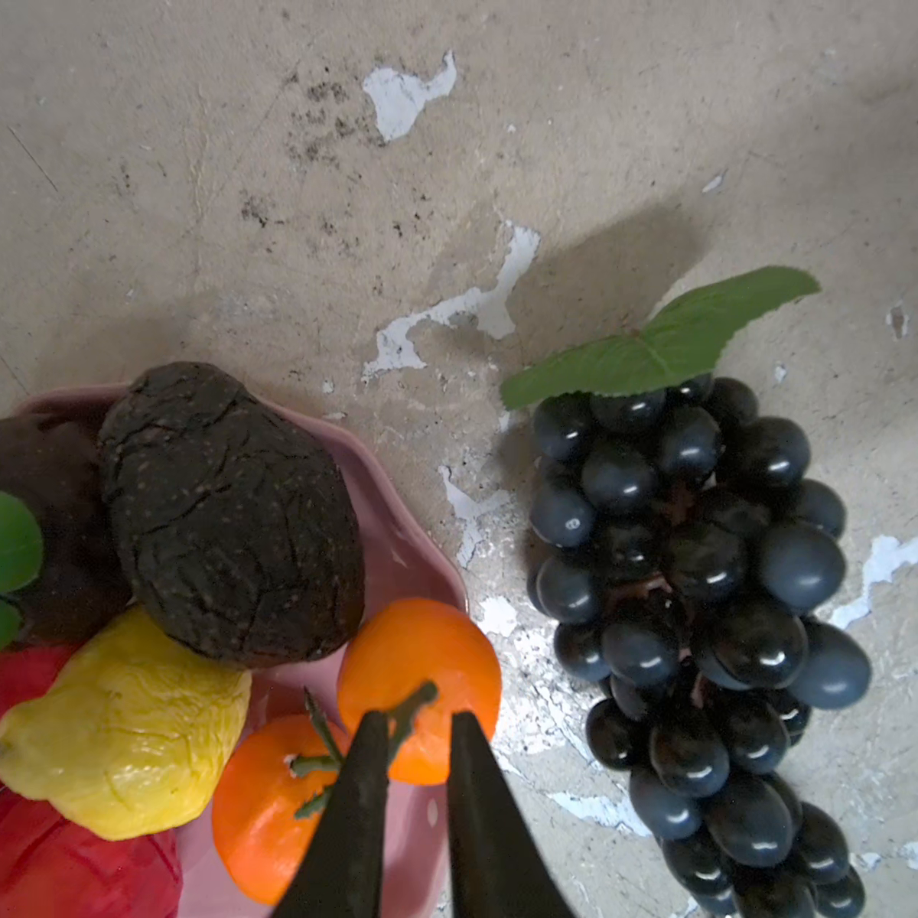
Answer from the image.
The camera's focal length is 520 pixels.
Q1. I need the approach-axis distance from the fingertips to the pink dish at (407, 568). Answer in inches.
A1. About 2.7 in.

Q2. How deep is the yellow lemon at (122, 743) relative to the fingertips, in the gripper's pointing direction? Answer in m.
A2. Roughly 0.017 m ahead of the tips.

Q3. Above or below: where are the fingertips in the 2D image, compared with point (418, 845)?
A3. The fingertips appear above point (418, 845) in the 2D image.

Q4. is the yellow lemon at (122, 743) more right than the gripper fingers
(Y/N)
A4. N

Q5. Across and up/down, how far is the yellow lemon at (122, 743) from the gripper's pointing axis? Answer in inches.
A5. It's 2.7 in to the left and 1.0 in down in the gripper's frame.

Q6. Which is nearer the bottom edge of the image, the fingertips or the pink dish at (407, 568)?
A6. The fingertips are closer to the bottom edge than the pink dish at (407, 568).

